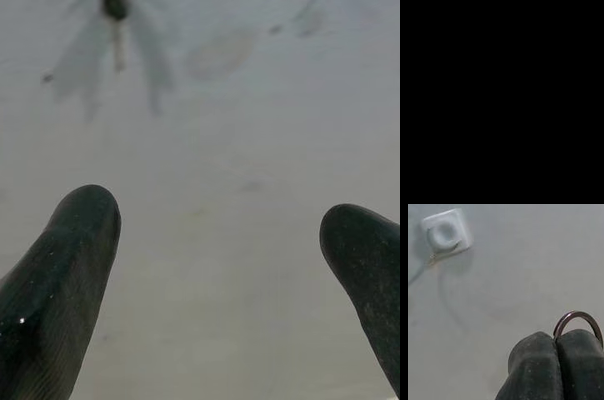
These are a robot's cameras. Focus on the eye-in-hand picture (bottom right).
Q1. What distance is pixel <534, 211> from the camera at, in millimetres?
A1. 384

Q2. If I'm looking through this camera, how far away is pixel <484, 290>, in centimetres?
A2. 39.2

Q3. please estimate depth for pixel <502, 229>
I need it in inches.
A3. 15.1

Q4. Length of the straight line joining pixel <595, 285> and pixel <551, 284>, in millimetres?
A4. 57

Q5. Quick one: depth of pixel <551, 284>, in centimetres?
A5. 39.9

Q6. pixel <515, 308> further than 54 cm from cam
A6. No.

